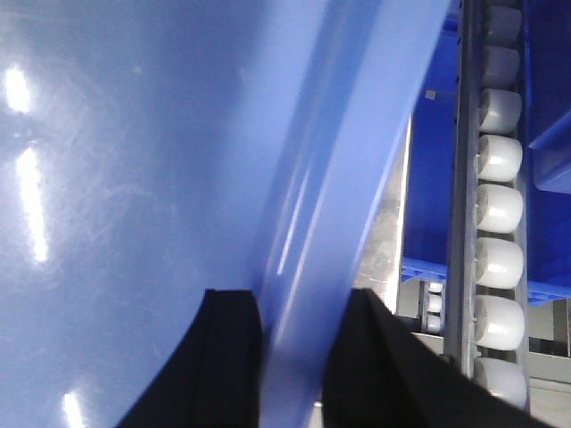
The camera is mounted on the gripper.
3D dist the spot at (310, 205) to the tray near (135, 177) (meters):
0.067
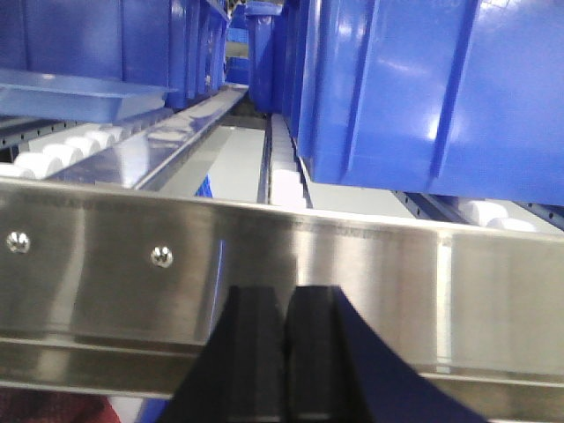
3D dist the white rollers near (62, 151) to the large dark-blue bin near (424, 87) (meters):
0.246
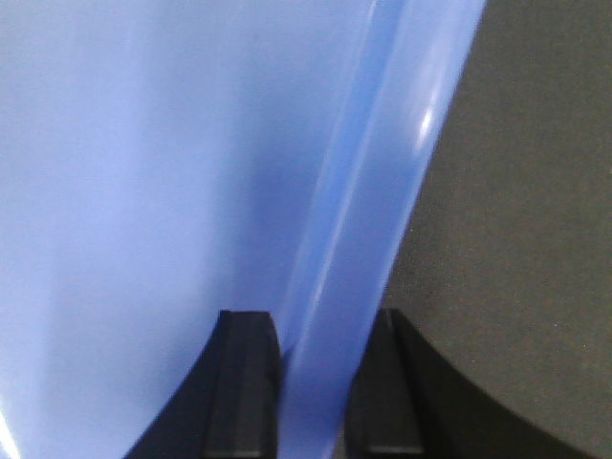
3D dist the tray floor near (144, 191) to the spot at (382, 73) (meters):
0.077
